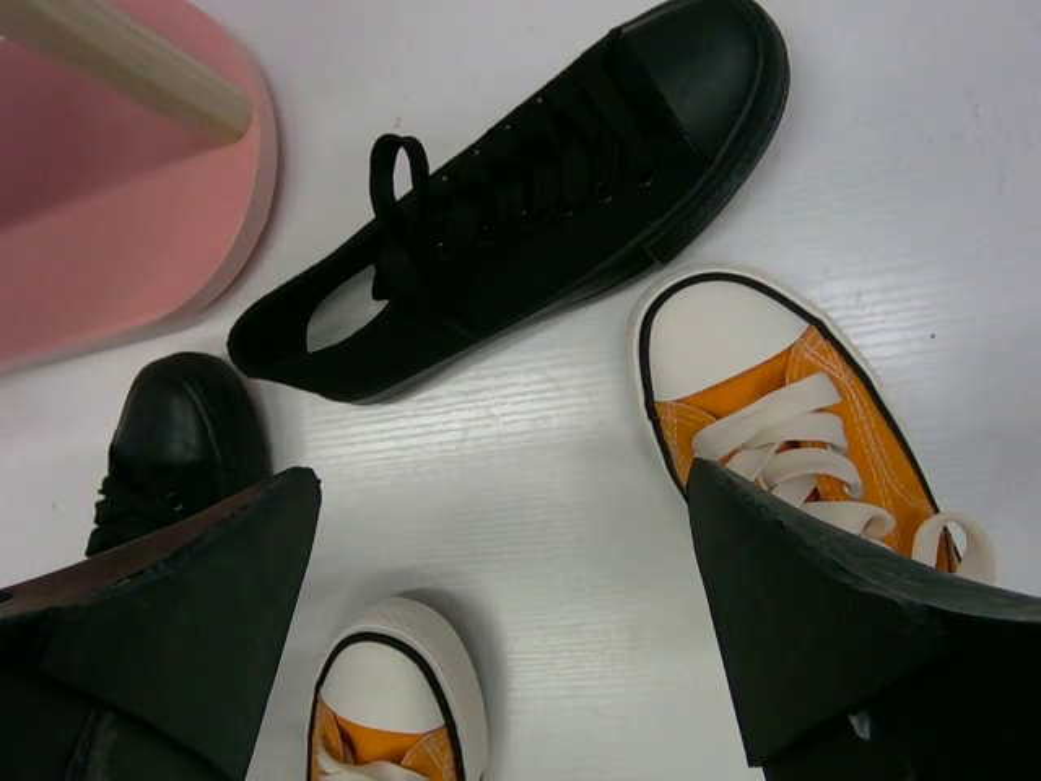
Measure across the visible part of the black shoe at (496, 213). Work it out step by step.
Physical span ≈ 24.3 cm
Opposite edges: (230, 342), (787, 72)
Apparent span = √((787 - 230)² + (342 - 72)²) = 619 px
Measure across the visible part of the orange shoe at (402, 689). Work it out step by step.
Physical span ≈ 7.4 cm
Opposite edges: (316, 689), (479, 689)
Apparent span = 479 - 316 = 163 px
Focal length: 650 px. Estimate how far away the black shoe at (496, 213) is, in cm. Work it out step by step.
Distance = focal length × physical span / apparent span = 650 × 24.3 / 619 = 25.5 cm
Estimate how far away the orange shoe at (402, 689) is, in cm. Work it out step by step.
Distance = focal length × physical span / apparent span = 650 × 7.4 / 163 = 29.5 cm
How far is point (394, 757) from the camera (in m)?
0.267
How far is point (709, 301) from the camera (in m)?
0.241
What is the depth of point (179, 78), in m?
0.273
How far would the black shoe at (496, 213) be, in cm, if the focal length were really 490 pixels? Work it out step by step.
Distance = focal length × physical span / apparent span = 490 × 24.3 / 619 = 19.2 cm
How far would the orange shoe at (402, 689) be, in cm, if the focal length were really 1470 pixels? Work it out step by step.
Distance = focal length × physical span / apparent span = 1470 × 7.4 / 163 = 66.7 cm
